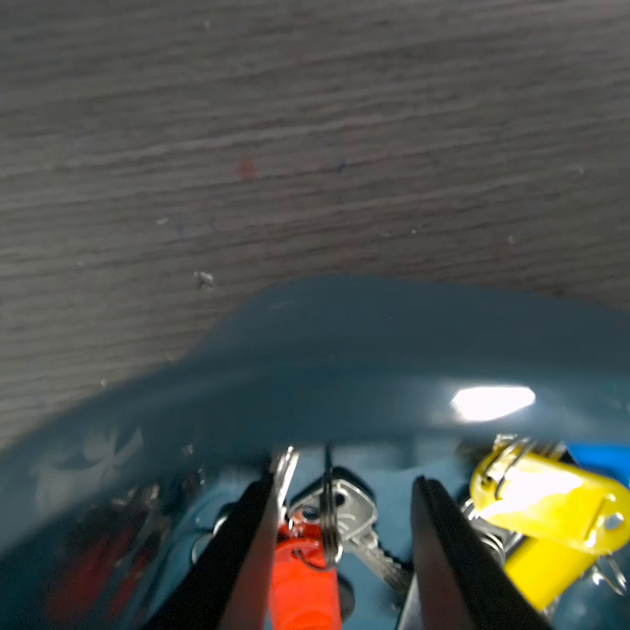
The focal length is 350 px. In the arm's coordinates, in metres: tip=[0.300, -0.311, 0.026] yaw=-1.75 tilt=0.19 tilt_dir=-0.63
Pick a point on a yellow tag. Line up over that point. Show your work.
Yellow tag: pixel (549, 508)
Spot straight below the gripper: (333, 480)
Error right in the picture ≈ 0.059 m
Error up in the picture ≈ -0.004 m
Picture right, in the arm's axes = (cos(yaw), sin(yaw)) = (cos(-1.75), sin(-1.75)) = (-0.178, -0.984)
Picture up, in the arm's axes = (-sin(yaw), cos(yaw)) = (0.984, -0.178)
Move = error right · picture right + error up · picture up = 0.059 · (-0.178, -0.984) + (-0.004) · (0.984, -0.178) = (-0.014, -0.057) m
New position = tip + move = (0.300, -0.311) + (-0.014, -0.057) = (0.286, -0.368) m
Length of the move = √((-0.014)² + (-0.057)²) = 0.059 m
Lined up before the move (within 0.02 m)? 0.059 ≥ 0.02, so no
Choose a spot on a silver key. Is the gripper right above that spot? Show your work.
Silver key: pixel (350, 513)
Spot straight below the gripper: (333, 480)
Error right in the picture ≈ 0.005 m
Error up in the picture ≈ -0.012 m
Picture right, in the arm's axes = (cos(yaw), sin(yaw)) = (cos(-1.75), sin(-1.75)) = (-0.178, -0.984)
Picture up, in the arm's axes = (-sin(yaw), cos(yaw)) = (0.984, -0.178)
Move = error right · picture right + error up · picture up = 0.005 · (-0.178, -0.984) + (-0.012) · (0.984, -0.178) = (-0.013, -0.003) m
New position = tip + move = (0.300, -0.311) + (-0.013, -0.003) = (0.287, -0.314) m
Length of the move = √((-0.013)² + (-0.003)²) = 0.013 m
Lined up (within 0.02 m)? 0.013 < 0.02, so yes
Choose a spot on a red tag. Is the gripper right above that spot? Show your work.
Red tag: pixel (304, 577)
Spot straight below the gripper: (333, 480)
Error right in the picture ≈ -0.009 m
Error up in the picture ≈ -0.028 m
Picture right, in the arm's axes = (cos(yaw), sin(yaw)) = (cos(-1.75), sin(-1.75)) = (-0.178, -0.984)
Picture up, in the arm's axes = (-sin(yaw), cos(yaw)) = (0.984, -0.178)
Move = error right · picture right + error up · picture up = -0.009 · (-0.178, -0.984) + (-0.028) · (0.984, -0.178) = (-0.026, 0.014) m
New position = tip + move = (0.300, -0.311) + (-0.026, 0.014) = (0.274, -0.297) m
Length of the move = √((-0.026)² + 0.014²) = 0.030 m
Lined up (within 0.02 m)? 0.030 ≥ 0.02, so no
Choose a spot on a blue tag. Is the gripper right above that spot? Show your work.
Blue tag: pixel (615, 464)
Spot straight below the gripper: (333, 480)
Error right in the picture ≈ 0.077 m
Error up in the picture ≈ 0.008 m
Picture right, in the arm's axes = (cos(yaw), sin(yaw)) = (cos(-1.75), sin(-1.75)) = (-0.178, -0.984)
Picture up, in the arm's axes = (-sin(yaw), cos(yaw)) = (0.984, -0.178)
Move = error right · picture right + error up · picture up = 0.077 · (-0.178, -0.984) + 0.008 · (0.984, -0.178) = (-0.006, -0.077) m
New position = tip + move = (0.300, -0.311) + (-0.006, -0.077) = (0.294, -0.388) m
Length of the move = √((-0.006)² + (-0.077)²) = 0.077 m
Lined up (within 0.02 m)? 0.077 ≥ 0.02, so no
